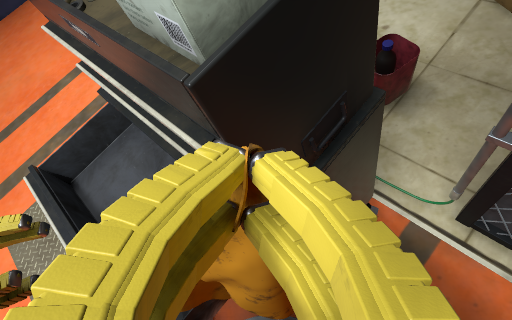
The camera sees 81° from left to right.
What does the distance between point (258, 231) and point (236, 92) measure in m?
0.156

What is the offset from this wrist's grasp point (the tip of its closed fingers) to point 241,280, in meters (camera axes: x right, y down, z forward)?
(-0.007, 0.084, 0.100)

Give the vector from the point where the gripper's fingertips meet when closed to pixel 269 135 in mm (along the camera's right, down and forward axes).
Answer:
(20, -41, 189)

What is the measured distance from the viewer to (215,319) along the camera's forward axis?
0.930 m

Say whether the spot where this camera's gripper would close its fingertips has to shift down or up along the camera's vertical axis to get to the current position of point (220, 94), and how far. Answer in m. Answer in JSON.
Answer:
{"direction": "up", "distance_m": 0.068}

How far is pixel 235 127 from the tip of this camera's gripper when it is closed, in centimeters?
14.6

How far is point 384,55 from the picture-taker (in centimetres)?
103.7

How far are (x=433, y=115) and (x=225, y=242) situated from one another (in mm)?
1130

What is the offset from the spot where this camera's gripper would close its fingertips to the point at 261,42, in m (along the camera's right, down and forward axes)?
(0.009, -0.112, 0.107)

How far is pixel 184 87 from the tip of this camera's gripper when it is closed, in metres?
0.122

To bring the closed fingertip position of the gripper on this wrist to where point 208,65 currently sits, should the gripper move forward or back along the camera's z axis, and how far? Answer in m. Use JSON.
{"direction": "forward", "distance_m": 0.081}

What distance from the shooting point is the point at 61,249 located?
1.221 m

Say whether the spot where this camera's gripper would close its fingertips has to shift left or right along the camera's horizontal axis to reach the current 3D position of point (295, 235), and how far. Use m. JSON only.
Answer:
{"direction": "right", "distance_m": 0.022}

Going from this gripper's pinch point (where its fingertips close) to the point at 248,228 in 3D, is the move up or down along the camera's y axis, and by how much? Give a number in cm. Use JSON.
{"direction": "down", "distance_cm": 1.9}

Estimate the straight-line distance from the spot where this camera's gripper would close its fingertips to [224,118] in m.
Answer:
0.133

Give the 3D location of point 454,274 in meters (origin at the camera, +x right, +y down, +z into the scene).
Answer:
(0.535, 0.309, 0.816)

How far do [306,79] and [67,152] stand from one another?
2.108 ft

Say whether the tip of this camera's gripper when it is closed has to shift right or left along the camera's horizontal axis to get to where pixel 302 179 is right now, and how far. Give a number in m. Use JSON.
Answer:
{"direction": "right", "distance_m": 0.023}

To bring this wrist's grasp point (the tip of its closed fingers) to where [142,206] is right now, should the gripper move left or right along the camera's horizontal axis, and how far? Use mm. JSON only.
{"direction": "left", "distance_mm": 29}

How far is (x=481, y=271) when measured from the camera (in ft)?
2.632
